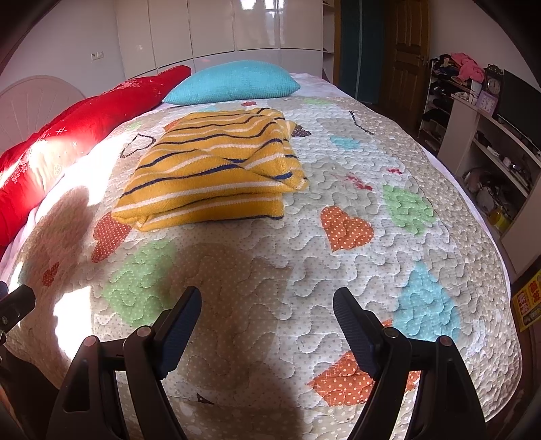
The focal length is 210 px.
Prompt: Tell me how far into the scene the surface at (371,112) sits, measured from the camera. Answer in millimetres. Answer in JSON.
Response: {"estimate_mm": 443}

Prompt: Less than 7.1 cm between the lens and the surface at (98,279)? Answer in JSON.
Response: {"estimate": false}

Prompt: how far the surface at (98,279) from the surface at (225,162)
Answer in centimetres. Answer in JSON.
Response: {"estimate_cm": 19.0}

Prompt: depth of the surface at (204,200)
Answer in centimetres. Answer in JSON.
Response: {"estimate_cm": 20.4}

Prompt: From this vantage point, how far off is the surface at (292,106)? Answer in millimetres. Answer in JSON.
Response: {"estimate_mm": 452}

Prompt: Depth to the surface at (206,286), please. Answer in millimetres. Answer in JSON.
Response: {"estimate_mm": 168}

